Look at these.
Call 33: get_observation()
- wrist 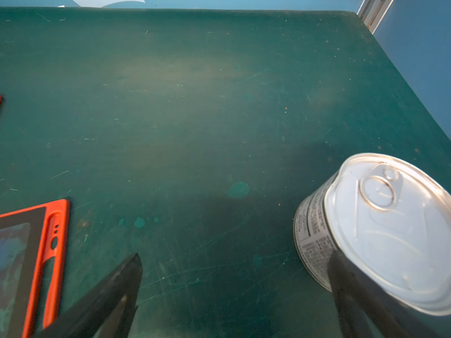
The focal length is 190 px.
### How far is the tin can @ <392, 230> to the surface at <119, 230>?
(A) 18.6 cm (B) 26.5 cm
A

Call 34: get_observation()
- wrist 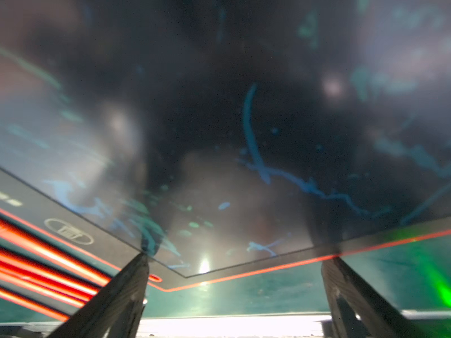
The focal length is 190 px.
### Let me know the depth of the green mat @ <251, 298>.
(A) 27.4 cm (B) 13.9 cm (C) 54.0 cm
B

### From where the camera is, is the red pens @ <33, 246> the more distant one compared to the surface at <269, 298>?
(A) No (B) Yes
A

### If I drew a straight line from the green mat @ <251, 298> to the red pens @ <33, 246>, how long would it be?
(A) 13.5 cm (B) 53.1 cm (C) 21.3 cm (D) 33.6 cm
A

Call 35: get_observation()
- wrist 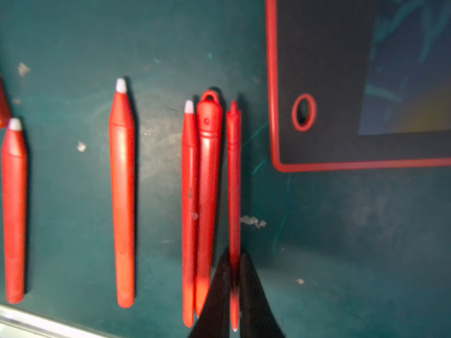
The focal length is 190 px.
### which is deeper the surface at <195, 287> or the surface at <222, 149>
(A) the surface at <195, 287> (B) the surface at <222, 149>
A

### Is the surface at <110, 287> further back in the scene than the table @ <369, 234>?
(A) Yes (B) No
A

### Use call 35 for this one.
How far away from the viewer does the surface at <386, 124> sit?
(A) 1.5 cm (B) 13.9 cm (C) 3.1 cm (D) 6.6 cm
D

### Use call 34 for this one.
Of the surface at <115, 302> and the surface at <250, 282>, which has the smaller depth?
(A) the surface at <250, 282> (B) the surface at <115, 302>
B

